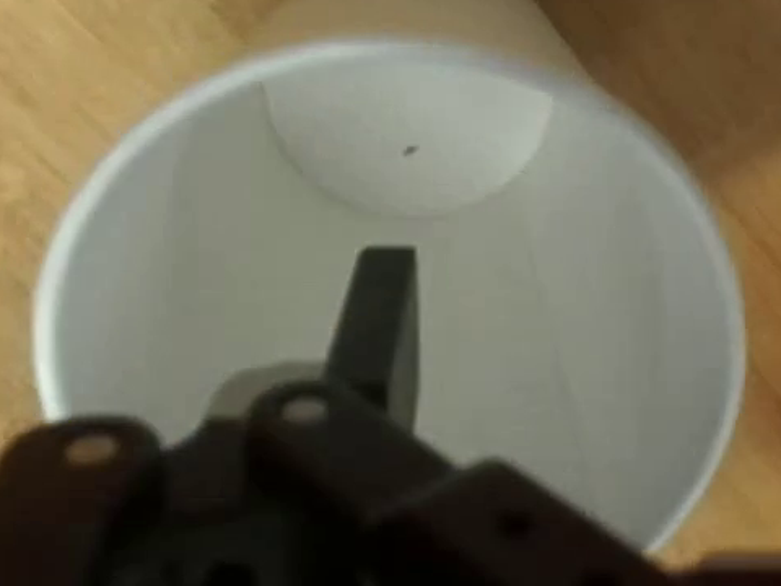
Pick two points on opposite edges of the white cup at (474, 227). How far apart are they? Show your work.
Physical size ≈ 7.5 cm
Endpoints: (113, 148), (739, 285)
Apparent size = sqrt((739 - 113)^2 + (285 - 148)^2) = 641 px
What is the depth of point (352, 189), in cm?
25.2
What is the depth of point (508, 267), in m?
0.232
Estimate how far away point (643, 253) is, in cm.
18.4
